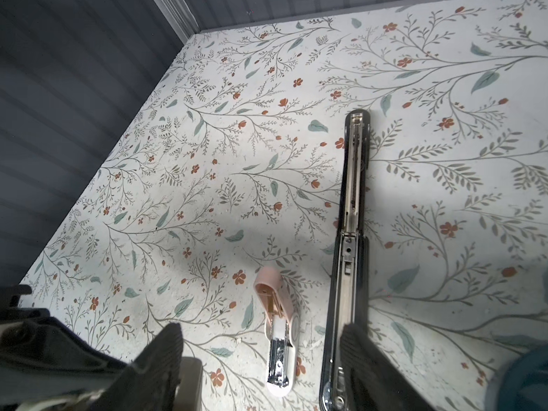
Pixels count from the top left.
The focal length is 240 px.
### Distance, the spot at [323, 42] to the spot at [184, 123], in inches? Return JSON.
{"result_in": 11.3}

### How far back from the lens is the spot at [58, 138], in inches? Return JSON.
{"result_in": 19.0}

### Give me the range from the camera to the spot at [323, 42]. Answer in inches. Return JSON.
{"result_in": 15.4}

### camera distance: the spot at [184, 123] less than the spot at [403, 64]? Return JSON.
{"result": false}

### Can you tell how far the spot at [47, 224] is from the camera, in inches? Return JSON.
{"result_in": 19.9}

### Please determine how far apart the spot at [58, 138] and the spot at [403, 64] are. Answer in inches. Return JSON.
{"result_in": 25.9}

